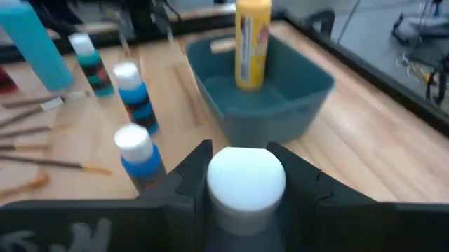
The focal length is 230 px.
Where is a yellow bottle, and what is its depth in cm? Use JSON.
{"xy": [256, 37], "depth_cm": 32.1}
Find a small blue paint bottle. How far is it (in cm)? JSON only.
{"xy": [88, 55], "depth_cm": 34.6}
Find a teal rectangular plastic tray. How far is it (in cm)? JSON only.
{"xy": [264, 115], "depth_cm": 23.4}
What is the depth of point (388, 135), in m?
0.309
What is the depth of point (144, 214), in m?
0.035
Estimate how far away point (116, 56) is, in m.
0.506
